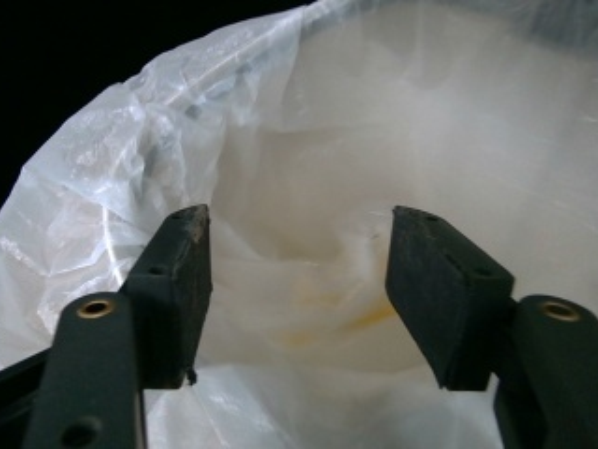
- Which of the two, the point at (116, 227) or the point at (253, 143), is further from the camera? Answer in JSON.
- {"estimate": "point at (253, 143)"}
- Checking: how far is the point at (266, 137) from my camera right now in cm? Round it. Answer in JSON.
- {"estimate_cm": 21}
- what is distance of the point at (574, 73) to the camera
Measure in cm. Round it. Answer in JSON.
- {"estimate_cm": 18}
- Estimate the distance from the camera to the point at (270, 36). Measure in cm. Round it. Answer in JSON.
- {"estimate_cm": 20}
